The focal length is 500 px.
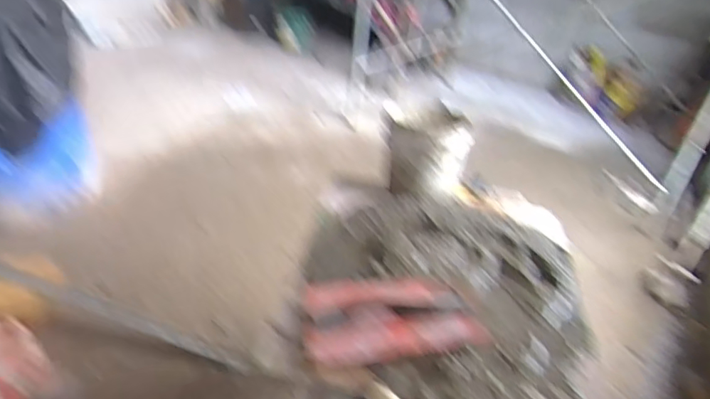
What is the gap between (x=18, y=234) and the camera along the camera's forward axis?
2.122 m

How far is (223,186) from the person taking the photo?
2654 mm

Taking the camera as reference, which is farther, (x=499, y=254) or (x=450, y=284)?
(x=499, y=254)

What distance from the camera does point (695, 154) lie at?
2284 mm

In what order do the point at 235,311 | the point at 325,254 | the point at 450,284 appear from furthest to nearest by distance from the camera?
the point at 235,311, the point at 325,254, the point at 450,284

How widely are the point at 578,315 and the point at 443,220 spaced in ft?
1.052

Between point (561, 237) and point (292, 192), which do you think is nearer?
point (561, 237)

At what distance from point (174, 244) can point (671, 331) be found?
2.189 metres

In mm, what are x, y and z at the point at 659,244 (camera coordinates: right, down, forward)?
(1525, 225, 2405)

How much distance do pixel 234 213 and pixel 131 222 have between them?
489 mm

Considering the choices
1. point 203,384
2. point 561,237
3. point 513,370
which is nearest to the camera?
point 513,370

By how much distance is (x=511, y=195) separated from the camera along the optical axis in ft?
4.123

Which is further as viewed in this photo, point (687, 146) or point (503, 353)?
point (687, 146)

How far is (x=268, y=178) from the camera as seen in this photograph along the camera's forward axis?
267.7 centimetres

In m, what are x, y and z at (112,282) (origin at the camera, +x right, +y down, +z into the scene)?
(-1.017, 0.347, 2.173)

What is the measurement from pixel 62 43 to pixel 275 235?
3.855ft

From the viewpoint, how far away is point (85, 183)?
234.8 cm

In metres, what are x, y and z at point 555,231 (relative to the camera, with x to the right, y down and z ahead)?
(0.502, 0.080, 1.212)

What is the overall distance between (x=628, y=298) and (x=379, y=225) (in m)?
1.661

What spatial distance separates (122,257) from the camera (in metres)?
2.350

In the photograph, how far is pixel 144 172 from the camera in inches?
109.08

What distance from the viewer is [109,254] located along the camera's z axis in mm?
2332

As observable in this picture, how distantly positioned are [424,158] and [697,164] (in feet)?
6.208
